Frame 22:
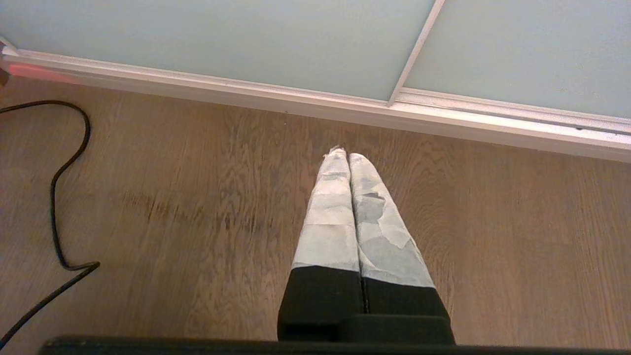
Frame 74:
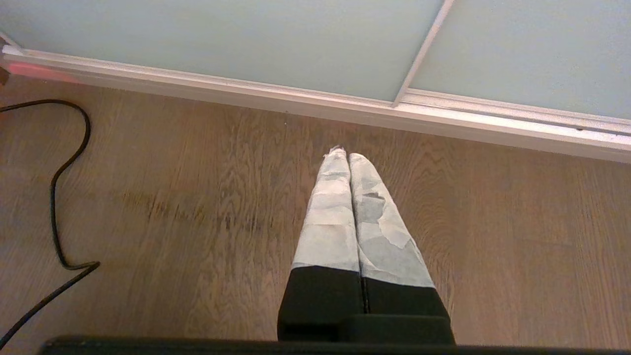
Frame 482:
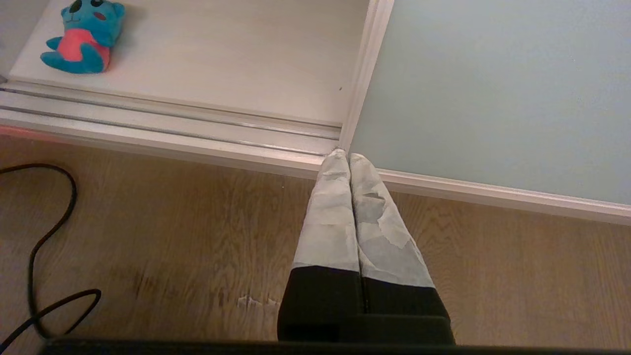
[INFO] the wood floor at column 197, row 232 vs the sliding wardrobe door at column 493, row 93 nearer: The sliding wardrobe door
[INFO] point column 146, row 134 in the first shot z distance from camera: 28.1 inches
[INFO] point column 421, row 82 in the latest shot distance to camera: 14.6 inches
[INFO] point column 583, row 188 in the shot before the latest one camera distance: 28.1 inches
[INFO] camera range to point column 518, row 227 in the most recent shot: 26.9 inches
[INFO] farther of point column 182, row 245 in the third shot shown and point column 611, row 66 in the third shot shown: Point column 182, row 245 in the third shot shown
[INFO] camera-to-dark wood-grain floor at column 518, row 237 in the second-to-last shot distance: 26.6 inches
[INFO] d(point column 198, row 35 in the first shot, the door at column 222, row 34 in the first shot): 2.0 inches
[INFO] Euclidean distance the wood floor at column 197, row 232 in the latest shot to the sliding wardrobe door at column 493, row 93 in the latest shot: 22.8 inches
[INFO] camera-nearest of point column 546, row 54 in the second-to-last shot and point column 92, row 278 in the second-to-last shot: Point column 546, row 54 in the second-to-last shot
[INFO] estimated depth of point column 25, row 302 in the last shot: 23.8 inches
